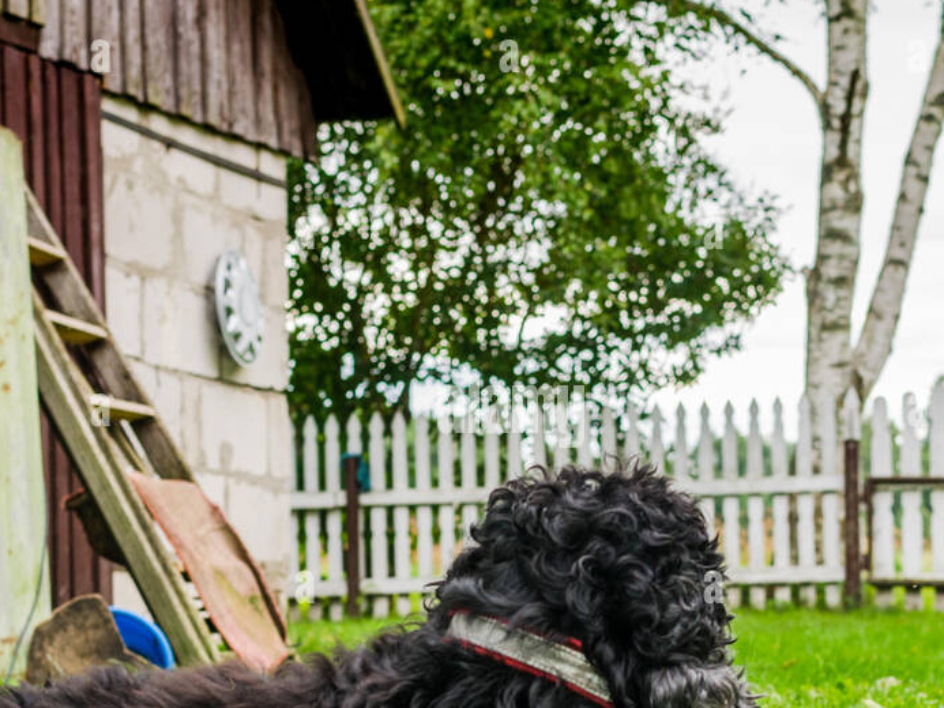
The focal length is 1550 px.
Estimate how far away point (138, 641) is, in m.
6.398
